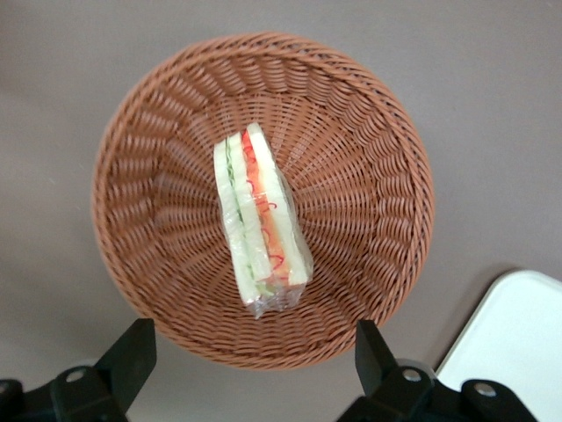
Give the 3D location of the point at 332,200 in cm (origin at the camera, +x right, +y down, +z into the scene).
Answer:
(4.7, -1.4, 32.4)

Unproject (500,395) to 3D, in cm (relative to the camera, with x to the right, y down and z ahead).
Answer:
(5.9, 4.9, 9.2)

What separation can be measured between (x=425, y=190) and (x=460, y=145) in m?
0.09

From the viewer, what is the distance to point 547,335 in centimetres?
35.7

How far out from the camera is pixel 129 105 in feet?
0.90

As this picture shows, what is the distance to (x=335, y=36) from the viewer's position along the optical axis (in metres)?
0.31

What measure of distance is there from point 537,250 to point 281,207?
27.6 cm

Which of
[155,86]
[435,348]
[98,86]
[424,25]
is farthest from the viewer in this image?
[435,348]

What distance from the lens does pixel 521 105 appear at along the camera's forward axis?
313 millimetres

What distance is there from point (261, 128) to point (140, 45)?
13.7 centimetres

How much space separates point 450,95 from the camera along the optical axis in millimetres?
314

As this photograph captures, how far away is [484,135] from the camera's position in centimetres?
32.0

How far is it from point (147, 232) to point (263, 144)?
0.15 meters

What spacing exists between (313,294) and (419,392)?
25.1cm

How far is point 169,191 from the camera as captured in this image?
1.081 feet

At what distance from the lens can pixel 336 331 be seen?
315mm

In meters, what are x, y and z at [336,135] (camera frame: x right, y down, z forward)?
(0.049, -0.074, 0.316)

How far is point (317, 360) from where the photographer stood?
31.4cm

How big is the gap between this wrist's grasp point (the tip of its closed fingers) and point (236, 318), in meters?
0.20

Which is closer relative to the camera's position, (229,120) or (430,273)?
(229,120)

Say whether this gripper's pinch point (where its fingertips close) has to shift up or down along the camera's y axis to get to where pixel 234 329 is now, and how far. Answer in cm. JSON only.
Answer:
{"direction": "down", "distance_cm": 6.1}

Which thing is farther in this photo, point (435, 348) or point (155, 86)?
point (435, 348)

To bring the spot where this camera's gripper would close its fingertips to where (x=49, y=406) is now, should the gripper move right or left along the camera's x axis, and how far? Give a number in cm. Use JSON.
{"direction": "left", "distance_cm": 5.3}

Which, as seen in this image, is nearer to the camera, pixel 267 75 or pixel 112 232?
pixel 267 75

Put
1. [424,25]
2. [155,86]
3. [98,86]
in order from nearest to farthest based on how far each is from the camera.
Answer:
[155,86] → [424,25] → [98,86]

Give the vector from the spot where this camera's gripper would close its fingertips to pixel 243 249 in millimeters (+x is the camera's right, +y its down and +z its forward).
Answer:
(-16, -29, 75)

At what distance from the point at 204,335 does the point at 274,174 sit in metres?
0.18
